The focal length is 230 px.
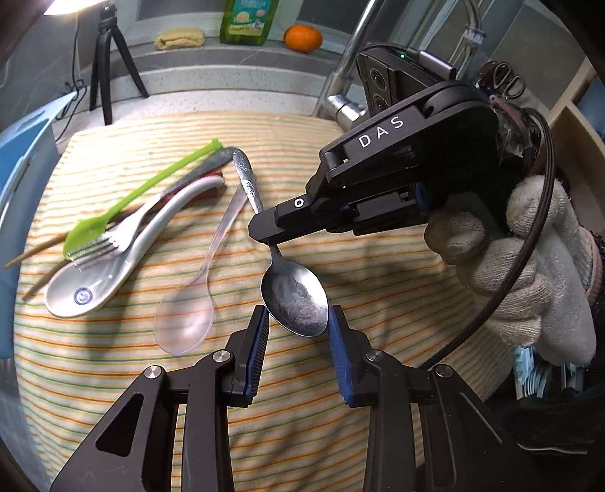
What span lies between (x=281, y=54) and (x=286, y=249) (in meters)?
0.383

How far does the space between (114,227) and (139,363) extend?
9.9cm

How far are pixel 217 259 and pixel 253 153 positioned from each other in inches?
4.70

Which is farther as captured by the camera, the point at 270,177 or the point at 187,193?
the point at 270,177

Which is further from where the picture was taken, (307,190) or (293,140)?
(293,140)

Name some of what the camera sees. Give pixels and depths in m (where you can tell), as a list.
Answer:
- white ceramic spoon [93,288]
- striped cloth [378,272]: 0.186 m
- metal spoon [293,298]: 0.138 m
- metal fork [114,242]: 0.128 m
- green plastic spoon [124,204]: 0.138 m
- green bottle [247,19]

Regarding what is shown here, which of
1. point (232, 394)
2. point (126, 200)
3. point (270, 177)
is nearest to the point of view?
point (232, 394)

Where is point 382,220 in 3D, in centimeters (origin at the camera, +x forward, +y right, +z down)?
(14.7, 5.6, -2.1)

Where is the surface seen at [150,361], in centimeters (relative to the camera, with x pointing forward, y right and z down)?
(11.1, -9.2, 6.8)

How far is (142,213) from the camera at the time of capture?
144 mm

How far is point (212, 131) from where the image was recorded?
0.219 m

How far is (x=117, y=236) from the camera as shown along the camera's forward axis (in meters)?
0.130

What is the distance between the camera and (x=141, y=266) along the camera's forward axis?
0.138 metres

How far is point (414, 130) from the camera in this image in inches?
2.68

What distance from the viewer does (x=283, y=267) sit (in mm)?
148

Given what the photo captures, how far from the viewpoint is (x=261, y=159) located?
21.4cm

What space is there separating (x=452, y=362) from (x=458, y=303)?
0.063 m

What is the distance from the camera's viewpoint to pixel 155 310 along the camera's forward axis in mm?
128
